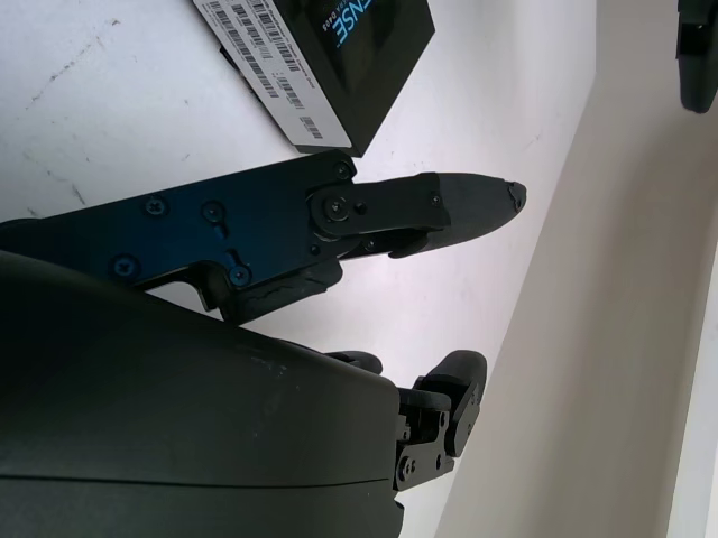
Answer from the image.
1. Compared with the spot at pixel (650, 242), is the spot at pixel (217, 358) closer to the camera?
Yes
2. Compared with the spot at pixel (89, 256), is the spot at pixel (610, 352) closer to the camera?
No
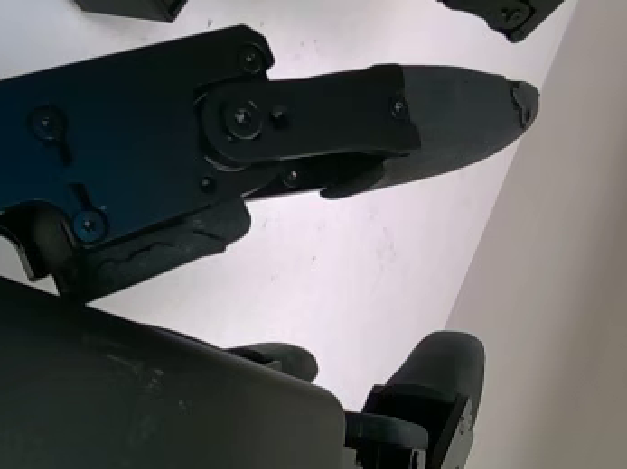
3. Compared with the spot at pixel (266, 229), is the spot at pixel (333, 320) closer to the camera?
No
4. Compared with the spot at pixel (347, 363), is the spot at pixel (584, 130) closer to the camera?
No
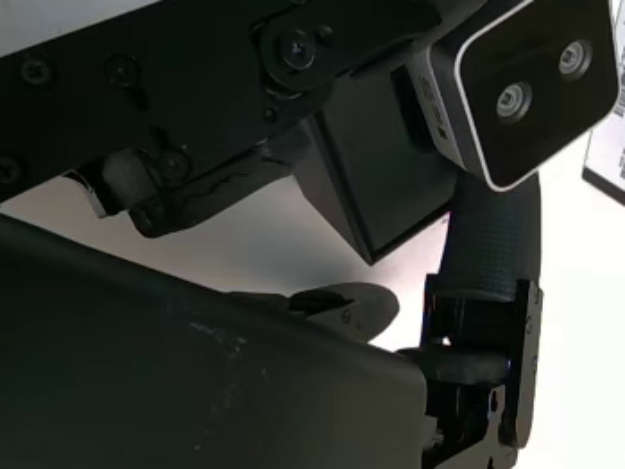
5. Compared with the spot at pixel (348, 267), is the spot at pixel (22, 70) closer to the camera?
Yes
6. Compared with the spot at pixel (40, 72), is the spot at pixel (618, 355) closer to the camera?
No
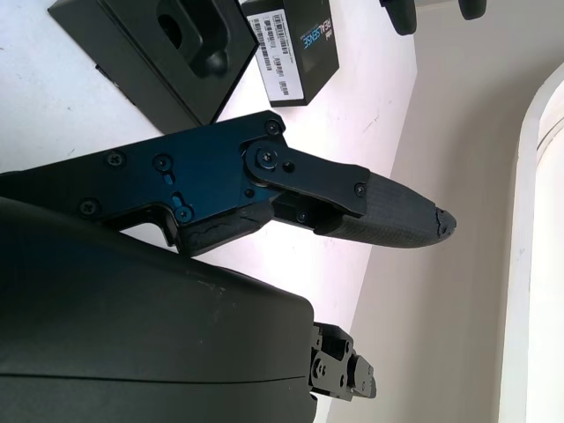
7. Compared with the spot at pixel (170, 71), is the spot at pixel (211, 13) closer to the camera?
No
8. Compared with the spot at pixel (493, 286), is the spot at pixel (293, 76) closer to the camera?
Yes
